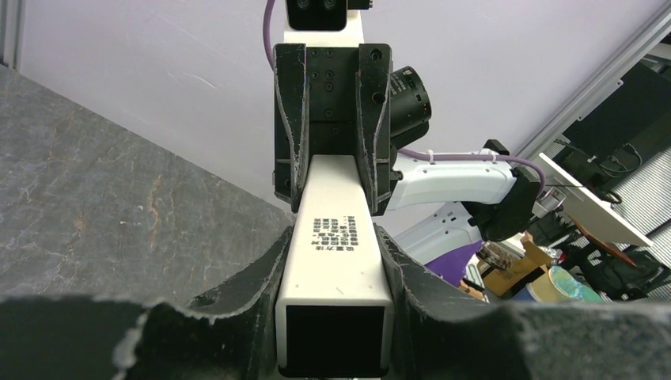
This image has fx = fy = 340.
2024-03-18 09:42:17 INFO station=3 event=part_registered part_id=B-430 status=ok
**Length of the straight line joining the surface at (x=555, y=112) and the spot seen at (x=336, y=261) (mm)? Roughly is fine.**
789 mm

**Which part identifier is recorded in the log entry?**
The recorded part identifier is B-430.

**Could you estimate how far the surface at (x=67, y=84) is from the camera (mm)? Roughly is fine.**
721 mm

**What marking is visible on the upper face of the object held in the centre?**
Rows of small dark marks

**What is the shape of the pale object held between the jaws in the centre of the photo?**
It is a long rectangular block.

**I'm wondering how far the surface at (x=19, y=245) is from the surface at (x=498, y=294). In mm, please. Roughly is fine.**
3140 mm

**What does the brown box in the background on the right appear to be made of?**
Cardboard

